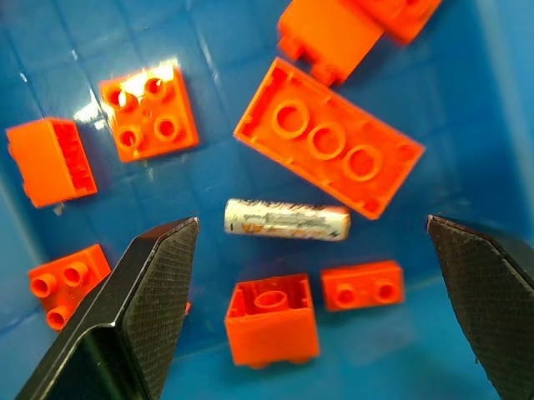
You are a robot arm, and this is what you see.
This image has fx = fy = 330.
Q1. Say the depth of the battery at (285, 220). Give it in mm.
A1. 126 mm.

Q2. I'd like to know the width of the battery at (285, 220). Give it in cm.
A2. My estimate is 1.3 cm.

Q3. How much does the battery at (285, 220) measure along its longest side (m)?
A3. Roughly 0.048 m.

